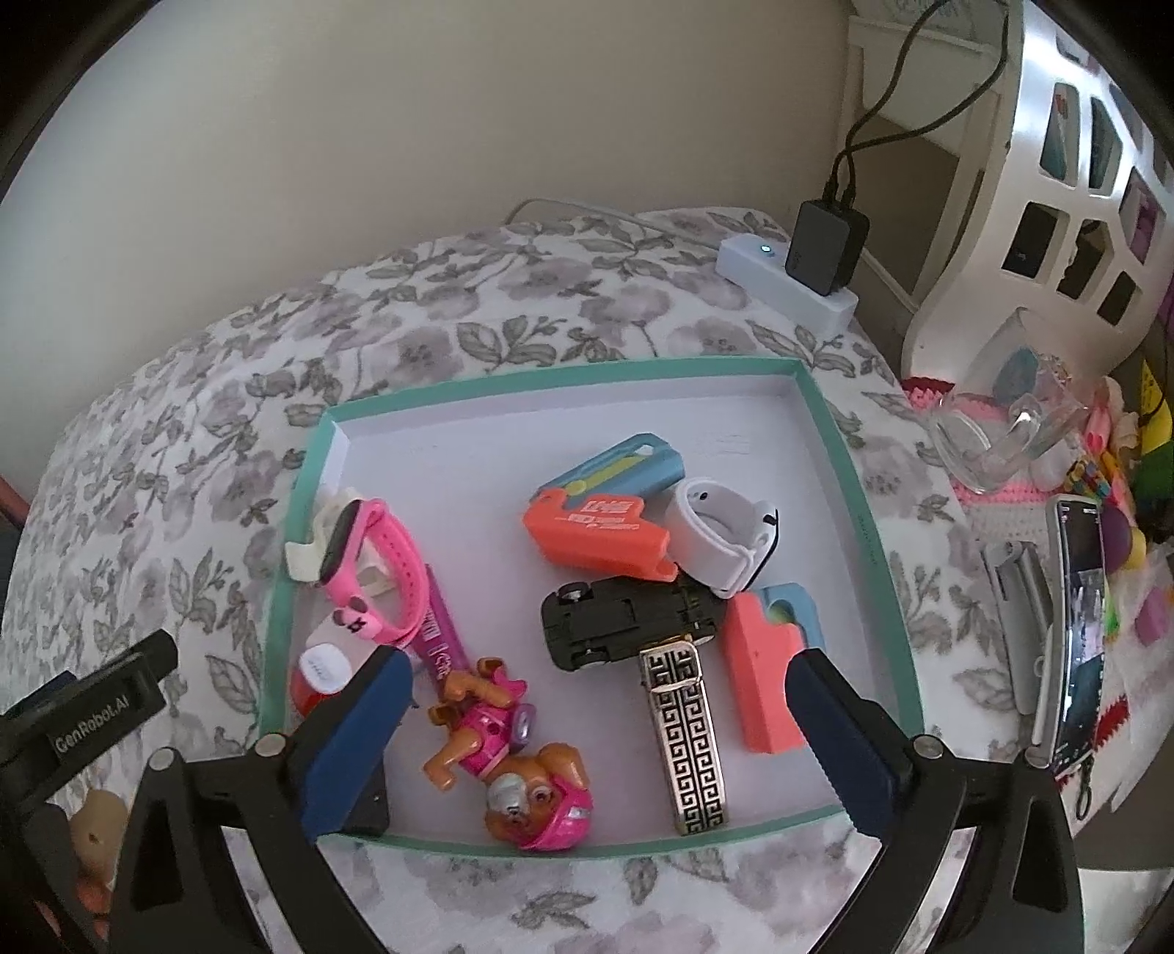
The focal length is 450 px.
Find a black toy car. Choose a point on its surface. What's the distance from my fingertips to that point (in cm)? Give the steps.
Where the fingertips would meet: at (598, 641), depth ≈ 12.9 cm
Black toy car: at (632, 617), depth ≈ 17.7 cm
Forward = object depth − fingertip depth = 17.7 − 12.9 = 4.8 cm
Right of the fingertips ≈ 1.4 cm
Down from the fingertips ≈ 0.3 cm
Total distance = √(forward² + right² + down²) = √(4.8² + 1.4² + 0.3²) = 5.0 cm
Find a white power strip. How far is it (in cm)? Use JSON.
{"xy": [756, 268], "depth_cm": 29.8}
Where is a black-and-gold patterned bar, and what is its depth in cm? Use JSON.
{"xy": [687, 742], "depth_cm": 15.0}
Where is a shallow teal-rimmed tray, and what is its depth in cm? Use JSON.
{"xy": [560, 377], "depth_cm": 24.4}
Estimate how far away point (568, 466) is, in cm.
24.2
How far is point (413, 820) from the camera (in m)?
0.160
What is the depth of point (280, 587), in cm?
18.9
